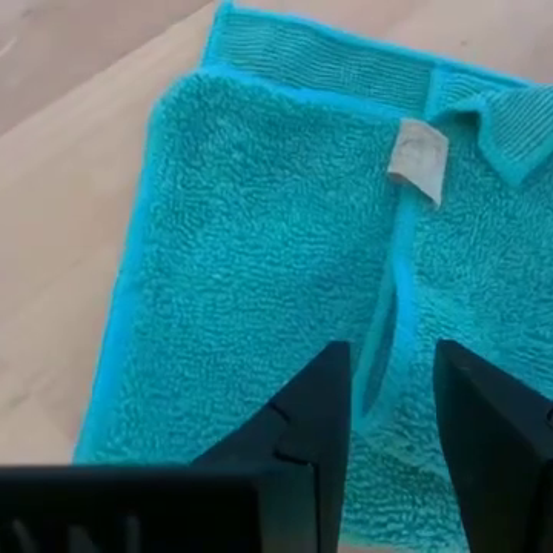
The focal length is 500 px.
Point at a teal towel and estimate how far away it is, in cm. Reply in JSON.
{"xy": [295, 254], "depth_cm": 14.9}
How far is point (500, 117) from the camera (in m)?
0.163
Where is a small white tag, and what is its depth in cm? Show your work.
Position in the image: (418, 160)
Edge pixels: (391, 153), (445, 168)
Apparent size = √((445 - 391)² + (168 - 153)²) = 56 px
Real size ≈ 1.8 cm
Depth = focal length × real size / apparent size = 500 × 1.8 / 56 = 16.1 cm
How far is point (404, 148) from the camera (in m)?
0.158
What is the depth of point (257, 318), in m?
0.143
